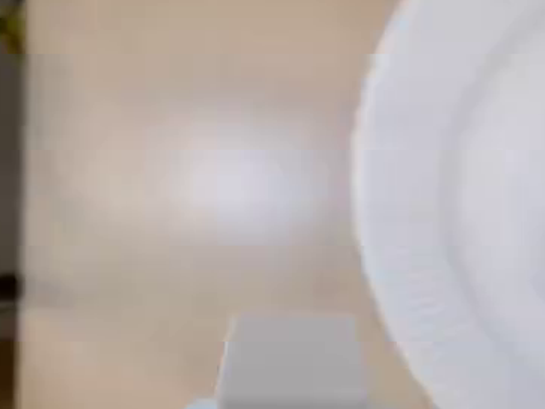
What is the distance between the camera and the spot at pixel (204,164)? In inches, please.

around 9.7 inches

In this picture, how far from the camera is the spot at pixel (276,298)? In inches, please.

around 8.9 inches

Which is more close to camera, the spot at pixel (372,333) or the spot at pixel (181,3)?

the spot at pixel (372,333)

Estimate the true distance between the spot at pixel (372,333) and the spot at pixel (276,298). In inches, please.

around 1.7 inches

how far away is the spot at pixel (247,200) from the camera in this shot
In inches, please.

around 9.2 inches

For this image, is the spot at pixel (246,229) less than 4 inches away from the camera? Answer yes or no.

no

